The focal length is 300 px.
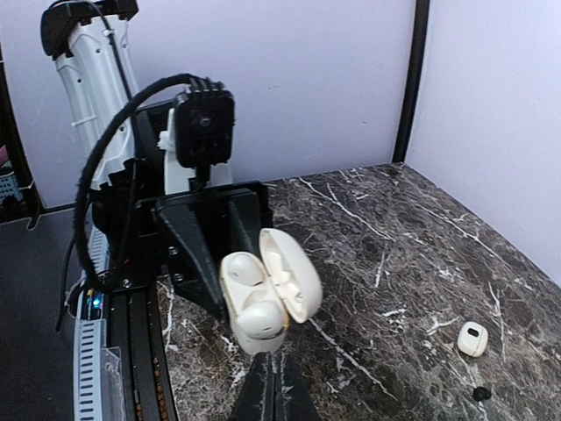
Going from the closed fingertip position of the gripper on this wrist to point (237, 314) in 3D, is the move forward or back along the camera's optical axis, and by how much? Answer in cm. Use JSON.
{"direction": "forward", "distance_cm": 3.1}

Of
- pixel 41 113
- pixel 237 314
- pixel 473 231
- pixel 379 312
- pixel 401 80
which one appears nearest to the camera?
pixel 237 314

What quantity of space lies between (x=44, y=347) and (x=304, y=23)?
779mm

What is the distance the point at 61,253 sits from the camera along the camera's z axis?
0.463 m

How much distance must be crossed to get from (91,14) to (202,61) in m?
0.349

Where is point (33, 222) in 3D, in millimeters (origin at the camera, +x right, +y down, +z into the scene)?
(-540, 25, 533)

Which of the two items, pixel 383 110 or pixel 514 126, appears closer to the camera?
pixel 514 126

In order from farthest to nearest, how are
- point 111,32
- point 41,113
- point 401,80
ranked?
1. point 401,80
2. point 41,113
3. point 111,32

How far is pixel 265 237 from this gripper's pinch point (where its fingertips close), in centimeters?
7.0

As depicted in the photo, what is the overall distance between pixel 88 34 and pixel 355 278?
48.7 cm

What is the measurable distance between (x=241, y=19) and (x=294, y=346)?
60.7cm

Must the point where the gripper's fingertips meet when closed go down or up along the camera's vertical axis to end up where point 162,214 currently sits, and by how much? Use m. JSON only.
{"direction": "up", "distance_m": 0.050}

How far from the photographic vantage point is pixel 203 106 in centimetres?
16.1

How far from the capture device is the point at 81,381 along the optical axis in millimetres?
280

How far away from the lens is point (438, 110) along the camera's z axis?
0.704 metres

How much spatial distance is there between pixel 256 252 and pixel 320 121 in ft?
2.099

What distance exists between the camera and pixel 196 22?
1.678 ft

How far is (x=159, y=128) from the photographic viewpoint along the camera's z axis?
0.771 feet

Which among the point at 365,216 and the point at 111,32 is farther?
the point at 365,216

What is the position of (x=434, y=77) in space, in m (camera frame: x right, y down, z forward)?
(0.444, -0.365, 0.685)

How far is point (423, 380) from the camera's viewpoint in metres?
0.303

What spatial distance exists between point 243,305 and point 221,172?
12.4 cm

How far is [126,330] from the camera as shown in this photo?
0.354 metres

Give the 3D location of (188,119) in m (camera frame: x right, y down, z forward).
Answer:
(-0.048, -0.052, 0.162)

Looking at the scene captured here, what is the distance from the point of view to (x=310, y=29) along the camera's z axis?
0.597 m

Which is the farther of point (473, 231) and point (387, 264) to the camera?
point (473, 231)

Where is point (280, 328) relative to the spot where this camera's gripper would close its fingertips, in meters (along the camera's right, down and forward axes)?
(0.003, -0.005, 0.021)
